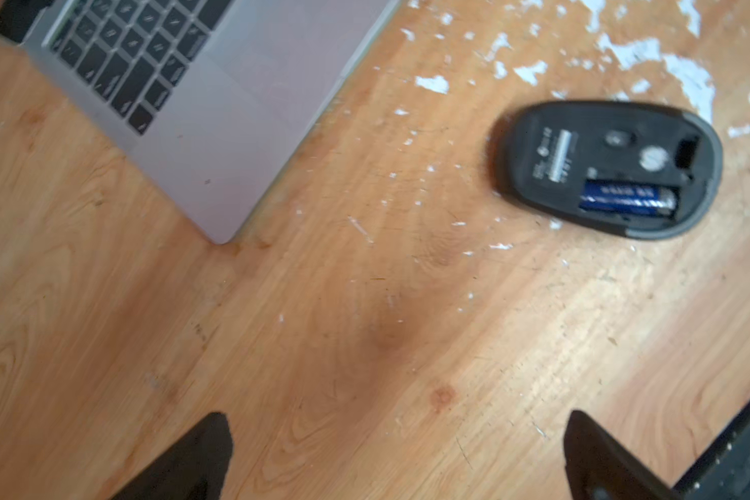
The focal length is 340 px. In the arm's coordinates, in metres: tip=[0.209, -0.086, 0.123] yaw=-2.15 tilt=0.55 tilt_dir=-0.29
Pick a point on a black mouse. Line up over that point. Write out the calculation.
Black mouse: at (607, 168)
Spot straight below the gripper: (424, 338)
Gap right in the image: about 0.090 m
Gap up in the image: about 0.083 m
Image right, in the arm's axes = (cos(yaw), sin(yaw)) = (cos(-2.15), sin(-2.15)) = (-0.547, -0.837)
Image up, in the arm's axes = (-sin(yaw), cos(yaw)) = (0.837, -0.547)
Move = gap right * image right + gap up * image up = 0.090 * (-0.547, -0.837) + 0.083 * (0.837, -0.547) = (0.020, -0.121) m
Goal = tip + move = (0.209, -0.086) + (0.020, -0.121) = (0.229, -0.207) m
Length of the move = sqrt(0.020^2 + (-0.121)^2) = 0.123 m
Lined up to begin with (within 0.02 m)? 0.123 >= 0.02, so no
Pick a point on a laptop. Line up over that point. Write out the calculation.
Laptop: at (237, 116)
Spot straight below the gripper: (424, 338)
Gap right in the image: about -0.119 m
Gap up in the image: about 0.131 m
Image right, in the arm's axes = (cos(yaw), sin(yaw)) = (cos(-2.15), sin(-2.15)) = (-0.547, -0.837)
Image up, in the arm's axes = (-sin(yaw), cos(yaw)) = (0.837, -0.547)
Move = gap right * image right + gap up * image up = -0.119 * (-0.547, -0.837) + 0.131 * (0.837, -0.547) = (0.175, 0.028) m
Goal = tip + move = (0.209, -0.086) + (0.175, 0.028) = (0.384, -0.058) m
Length of the move = sqrt(0.175^2 + 0.028^2) = 0.177 m
Lined up to begin with (within 0.02 m)? 0.177 >= 0.02, so no
